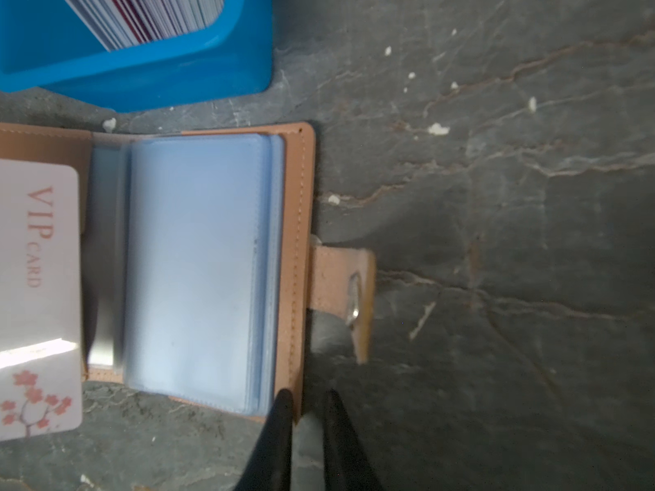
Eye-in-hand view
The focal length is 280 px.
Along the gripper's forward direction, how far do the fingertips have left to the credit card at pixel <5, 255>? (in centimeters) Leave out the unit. 1.6
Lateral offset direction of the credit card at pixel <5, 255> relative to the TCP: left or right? left
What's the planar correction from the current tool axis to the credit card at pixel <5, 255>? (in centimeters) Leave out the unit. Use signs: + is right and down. [-10.2, -4.5]
